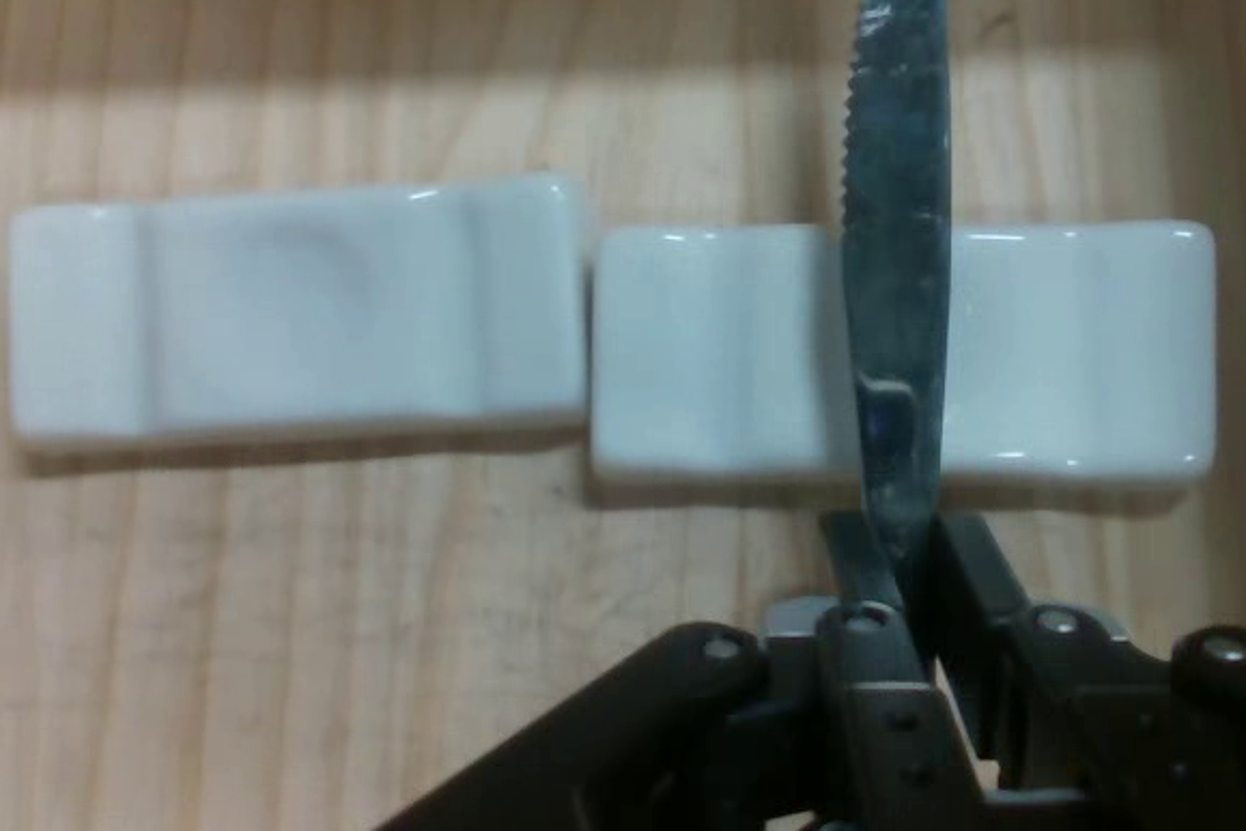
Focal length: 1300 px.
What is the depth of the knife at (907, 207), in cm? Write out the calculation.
Physical size ≈ 1.4 cm
Edges: (844, 207), (947, 207)
Size in pixels = 947 - 844 = 103 px
Distance from the camera = focal length × physical size / size in pixels = 1300 × 1.4 / 103 = 17.7 cm
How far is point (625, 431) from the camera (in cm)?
22.9
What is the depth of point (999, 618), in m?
0.143
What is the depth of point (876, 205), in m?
0.179
